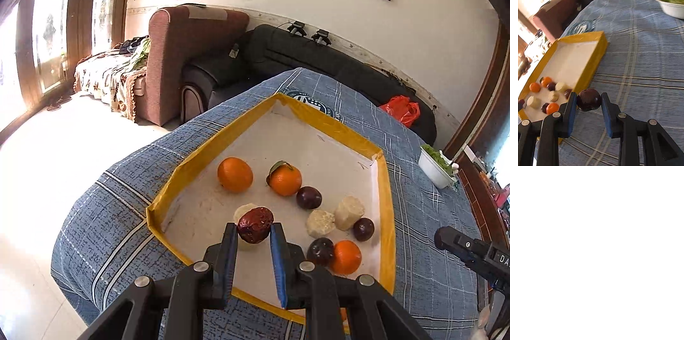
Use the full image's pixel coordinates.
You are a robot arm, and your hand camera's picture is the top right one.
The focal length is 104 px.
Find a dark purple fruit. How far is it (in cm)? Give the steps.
Pixel: (588, 99)
Edges: (586, 89), (591, 110)
Size in pixels = √((591 - 586)² + (110 - 89)²) = 22 px
True size ≈ 2.6 cm
Distance = focal length · true size / size in pixels = 104 · 2.6 / 22 = 12.3 cm
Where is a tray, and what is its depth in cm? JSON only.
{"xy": [600, 51], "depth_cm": 26.3}
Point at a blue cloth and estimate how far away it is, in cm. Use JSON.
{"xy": [665, 70], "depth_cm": 16.5}
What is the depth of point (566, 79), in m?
0.291
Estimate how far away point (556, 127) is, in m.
0.067
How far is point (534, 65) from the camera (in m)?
2.424
